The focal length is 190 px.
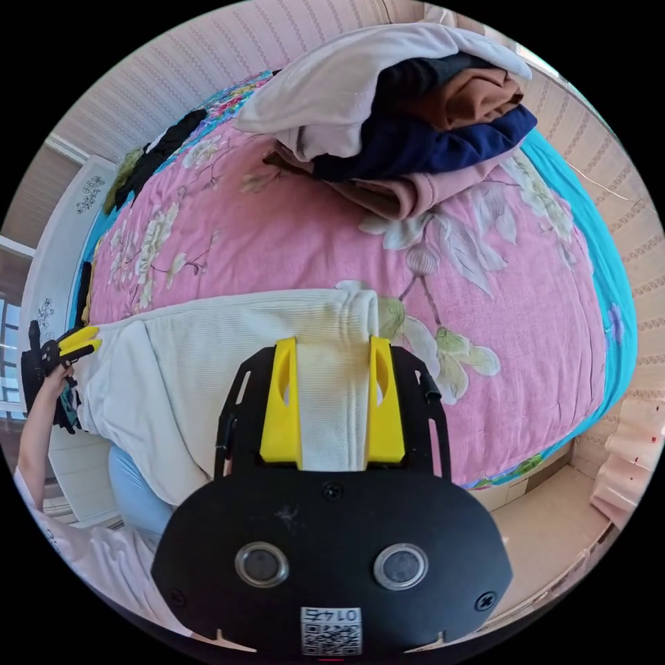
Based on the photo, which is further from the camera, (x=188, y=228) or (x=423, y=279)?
(x=188, y=228)

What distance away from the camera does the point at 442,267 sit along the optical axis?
145mm

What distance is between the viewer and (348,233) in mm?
165

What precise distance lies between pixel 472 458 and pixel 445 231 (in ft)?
0.678

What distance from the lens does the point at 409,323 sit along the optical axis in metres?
0.148

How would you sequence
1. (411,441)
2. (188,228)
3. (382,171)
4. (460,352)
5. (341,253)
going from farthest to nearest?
(188,228) → (341,253) → (460,352) → (382,171) → (411,441)

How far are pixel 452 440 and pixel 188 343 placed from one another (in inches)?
10.58

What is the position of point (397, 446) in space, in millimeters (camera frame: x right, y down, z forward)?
(22, 38, 60)

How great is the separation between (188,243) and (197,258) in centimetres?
4.7

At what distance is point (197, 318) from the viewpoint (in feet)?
0.554

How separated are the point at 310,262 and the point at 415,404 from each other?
14.6cm

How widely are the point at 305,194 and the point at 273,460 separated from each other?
0.779ft

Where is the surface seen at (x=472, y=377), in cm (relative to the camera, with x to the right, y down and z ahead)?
(11.3, 3.1, 13.3)

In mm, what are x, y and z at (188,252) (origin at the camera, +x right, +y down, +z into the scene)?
(-195, -115, 202)

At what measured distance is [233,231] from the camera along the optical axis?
191mm

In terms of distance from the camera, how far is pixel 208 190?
0.219 m

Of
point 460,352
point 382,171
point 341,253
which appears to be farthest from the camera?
point 341,253

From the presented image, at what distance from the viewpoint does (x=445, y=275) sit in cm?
14.4

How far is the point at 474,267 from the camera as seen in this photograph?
0.463 feet

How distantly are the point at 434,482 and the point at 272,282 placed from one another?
0.180 m

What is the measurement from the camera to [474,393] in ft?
0.430

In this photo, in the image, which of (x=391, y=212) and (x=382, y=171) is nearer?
(x=382, y=171)
